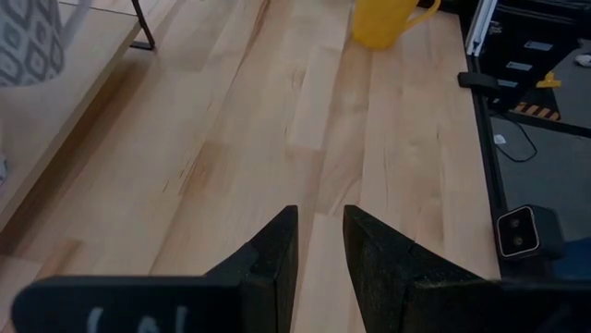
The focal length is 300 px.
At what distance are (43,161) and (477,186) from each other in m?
0.45

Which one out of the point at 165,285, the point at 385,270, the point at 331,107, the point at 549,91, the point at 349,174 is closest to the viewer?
the point at 165,285

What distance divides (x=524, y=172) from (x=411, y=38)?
1266mm

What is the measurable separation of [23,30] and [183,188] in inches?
6.86

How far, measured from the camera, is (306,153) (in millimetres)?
351

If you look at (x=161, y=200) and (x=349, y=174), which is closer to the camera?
(x=161, y=200)

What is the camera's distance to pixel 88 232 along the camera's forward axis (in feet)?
0.92

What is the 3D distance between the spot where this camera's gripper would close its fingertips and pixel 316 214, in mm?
207

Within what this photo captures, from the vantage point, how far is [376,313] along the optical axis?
2.99 inches

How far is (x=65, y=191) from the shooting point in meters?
0.30

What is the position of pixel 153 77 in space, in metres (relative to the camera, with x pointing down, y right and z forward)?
(-0.121, -0.189, 0.389)

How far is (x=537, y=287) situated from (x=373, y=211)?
293mm

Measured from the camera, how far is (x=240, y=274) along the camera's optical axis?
60 mm

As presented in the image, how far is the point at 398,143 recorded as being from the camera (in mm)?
370

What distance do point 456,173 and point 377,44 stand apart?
0.23 metres

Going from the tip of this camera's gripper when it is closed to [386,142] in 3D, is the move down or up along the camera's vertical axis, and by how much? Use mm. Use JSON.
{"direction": "up", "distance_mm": 52}

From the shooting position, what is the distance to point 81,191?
0.30 m

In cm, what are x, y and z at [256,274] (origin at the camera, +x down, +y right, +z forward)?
(2.1, -0.8, 6.0)

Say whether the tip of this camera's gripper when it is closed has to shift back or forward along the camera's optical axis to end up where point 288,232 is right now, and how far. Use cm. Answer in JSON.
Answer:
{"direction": "back", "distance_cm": 2.7}

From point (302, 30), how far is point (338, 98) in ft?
0.50

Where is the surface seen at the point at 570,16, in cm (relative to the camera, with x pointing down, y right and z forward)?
(-26.4, 47.0, 51.2)

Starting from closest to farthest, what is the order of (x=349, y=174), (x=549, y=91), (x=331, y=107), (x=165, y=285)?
(x=165, y=285)
(x=349, y=174)
(x=331, y=107)
(x=549, y=91)

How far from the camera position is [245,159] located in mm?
339

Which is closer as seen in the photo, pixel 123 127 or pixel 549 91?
pixel 123 127

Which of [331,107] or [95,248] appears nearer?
[95,248]

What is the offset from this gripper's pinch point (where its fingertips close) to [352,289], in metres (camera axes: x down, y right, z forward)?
(0.093, 0.041, 0.171)

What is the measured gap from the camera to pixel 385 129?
380mm
